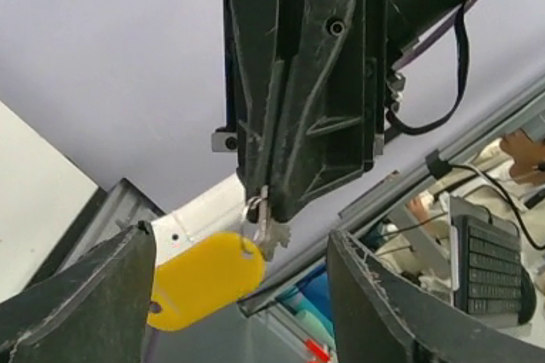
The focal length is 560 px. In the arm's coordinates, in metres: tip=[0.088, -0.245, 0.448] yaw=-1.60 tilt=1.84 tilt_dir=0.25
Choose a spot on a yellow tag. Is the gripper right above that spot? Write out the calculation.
Yellow tag: at (222, 268)
Going straight down, the gripper lands: below the picture
Error right in the picture ~ 0.012 m
Error up in the picture ~ 0.014 m
Picture right, in the arm's axes = (cos(yaw), sin(yaw)) = (cos(-1.60), sin(-1.60)) = (-0.029, -1.000)
Picture up, in the arm's axes = (-sin(yaw), cos(yaw)) = (1.000, -0.029)
Move = error right * picture right + error up * picture up = 0.012 * (-0.029, -1.000) + 0.014 * (1.000, -0.029) = (0.014, -0.012) m
Target = tip + move = (0.088, -0.245) + (0.014, -0.012) = (0.102, -0.257) m
Distance to move = sqrt(0.014**2 + (-0.012)**2) = 0.018 m
Lined up (within 0.02 m)? 0.018 < 0.02, so yes
